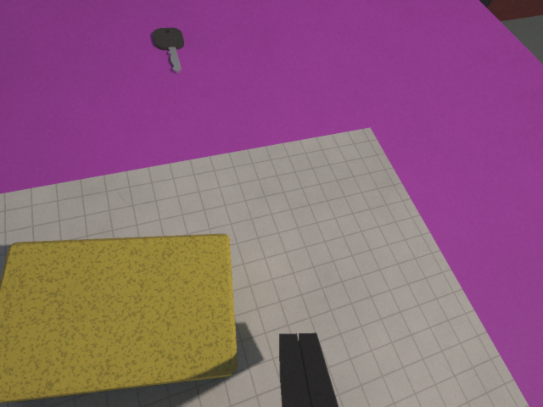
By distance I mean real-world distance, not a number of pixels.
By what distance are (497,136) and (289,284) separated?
226mm

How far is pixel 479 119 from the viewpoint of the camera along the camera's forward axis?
302 mm

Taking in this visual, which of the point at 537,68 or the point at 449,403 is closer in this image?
the point at 449,403

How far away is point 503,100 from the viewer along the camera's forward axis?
0.319 metres

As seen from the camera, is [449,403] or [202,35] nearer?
[449,403]

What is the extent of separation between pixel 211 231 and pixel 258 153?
68 mm

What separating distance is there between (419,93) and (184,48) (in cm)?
20.4

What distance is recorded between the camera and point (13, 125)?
8.93 inches

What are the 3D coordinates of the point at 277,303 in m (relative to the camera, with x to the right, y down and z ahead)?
(0.003, 0.057, 0.198)

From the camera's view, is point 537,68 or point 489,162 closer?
point 489,162

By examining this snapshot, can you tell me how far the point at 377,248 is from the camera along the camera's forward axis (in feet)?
0.741

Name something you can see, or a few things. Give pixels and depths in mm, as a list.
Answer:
- key [170,43]: 281 mm
- sponge [114,315]: 151 mm

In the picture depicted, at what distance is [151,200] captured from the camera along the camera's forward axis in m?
0.216

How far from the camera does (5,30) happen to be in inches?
10.39

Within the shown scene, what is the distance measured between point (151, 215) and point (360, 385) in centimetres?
15.1

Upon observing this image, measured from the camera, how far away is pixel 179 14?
304mm

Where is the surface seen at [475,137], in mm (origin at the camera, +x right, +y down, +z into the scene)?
(169, -55, 290)

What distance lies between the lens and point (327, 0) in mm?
351
